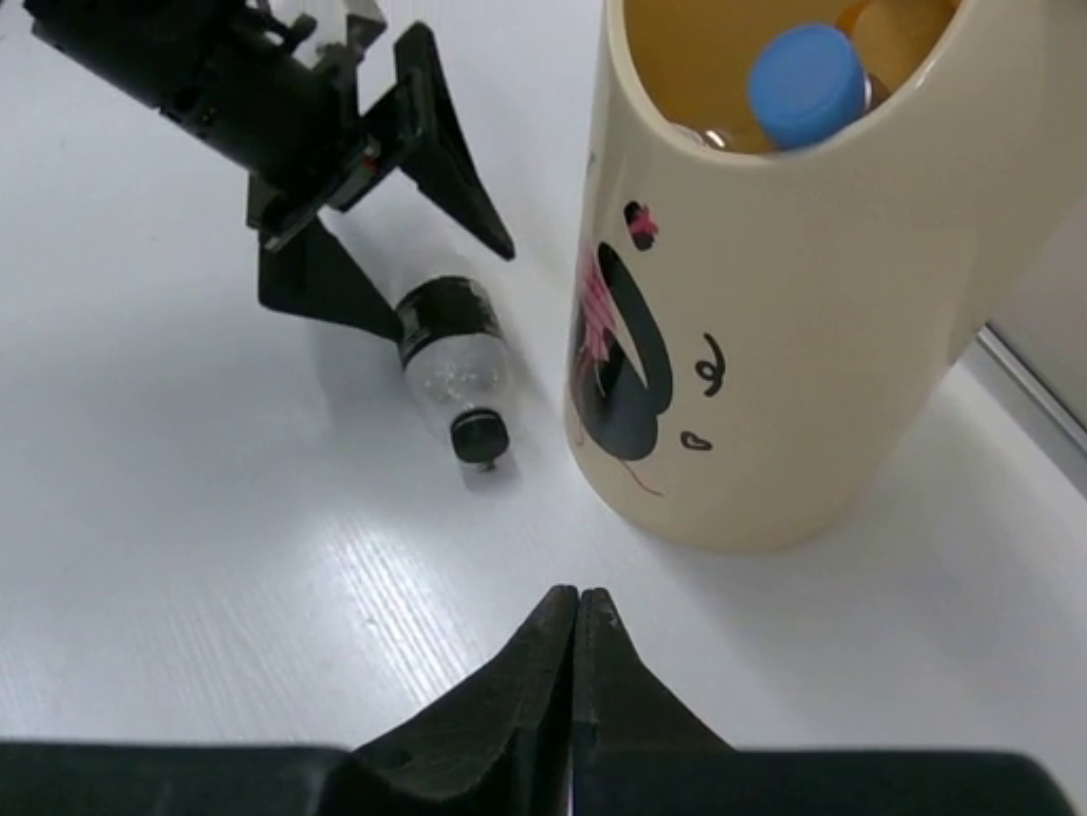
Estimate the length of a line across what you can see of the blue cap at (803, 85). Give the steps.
Actual span ~ 3.3 cm
Opposite edges: (753, 111), (859, 58)
Span in pixels = sqrt((859 - 753)**2 + (111 - 58)**2) = 119 px
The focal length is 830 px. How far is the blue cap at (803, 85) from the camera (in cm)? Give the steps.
Distance = focal length * actual span / span in pixels = 830 * 3.3 / 119 = 23.0 cm
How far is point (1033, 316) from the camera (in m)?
0.557
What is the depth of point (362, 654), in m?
0.443
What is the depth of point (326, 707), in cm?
43.0
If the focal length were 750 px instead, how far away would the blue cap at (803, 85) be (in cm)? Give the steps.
Distance = focal length * actual span / span in pixels = 750 * 3.3 / 119 = 20.8 cm
